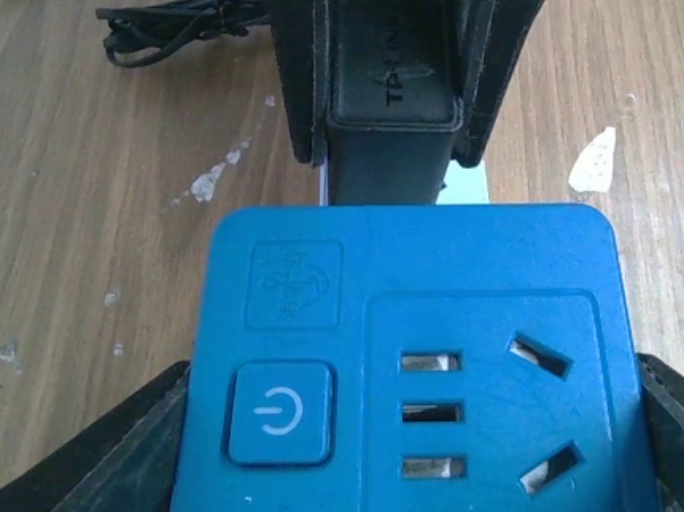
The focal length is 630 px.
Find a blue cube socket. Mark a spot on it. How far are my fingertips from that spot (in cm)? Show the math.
Where the fingertips would meet: at (417, 397), depth ≈ 9.5 cm
Blue cube socket: at (412, 380), depth ≈ 8.0 cm
Ahead = object depth − fingertip depth = 8.0 − 9.5 = -1.5 cm
Right of the fingertips ≈ -0.1 cm
Down from the fingertips ≈ -0.8 cm
Distance = √(ahead² + right² + down²) = √((-1.5)² + (-0.1)² + (-0.8)²) = 1.7 cm
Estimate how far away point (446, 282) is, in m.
0.086
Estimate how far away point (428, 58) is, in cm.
12.3
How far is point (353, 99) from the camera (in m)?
0.116
